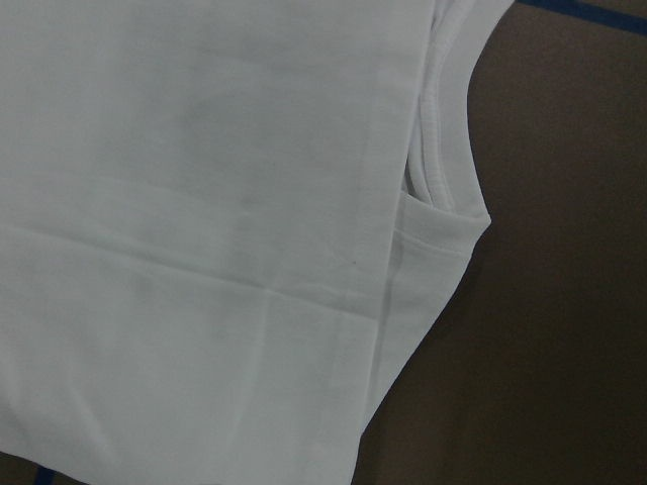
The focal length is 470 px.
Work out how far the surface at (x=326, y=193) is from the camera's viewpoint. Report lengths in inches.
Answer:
~10.4 in.
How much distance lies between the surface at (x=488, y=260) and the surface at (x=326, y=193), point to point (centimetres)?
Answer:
~9.8 cm.
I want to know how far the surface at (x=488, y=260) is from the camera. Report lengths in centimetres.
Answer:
~25.9 cm.
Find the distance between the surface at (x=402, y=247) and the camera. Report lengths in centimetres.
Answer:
~25.9 cm.
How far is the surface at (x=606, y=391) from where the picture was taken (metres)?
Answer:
~0.250 m.
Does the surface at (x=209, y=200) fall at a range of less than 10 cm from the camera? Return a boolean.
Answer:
False
